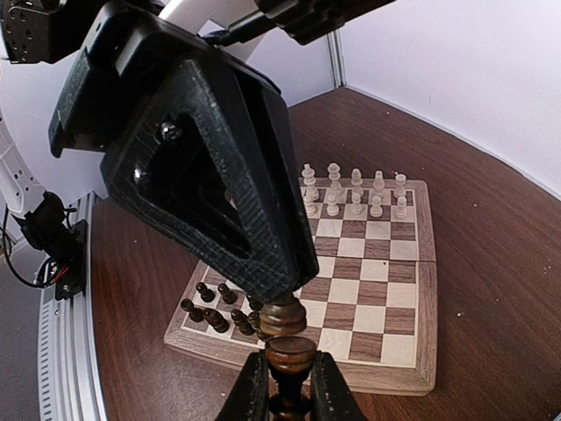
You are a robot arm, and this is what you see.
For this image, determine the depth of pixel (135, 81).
roughly 0.081 m
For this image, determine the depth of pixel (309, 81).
roughly 0.760 m
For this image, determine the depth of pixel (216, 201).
roughly 0.125 m
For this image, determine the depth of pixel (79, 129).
roughly 0.089 m
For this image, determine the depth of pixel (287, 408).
roughly 0.082 m
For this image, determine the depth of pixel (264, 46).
roughly 0.651 m
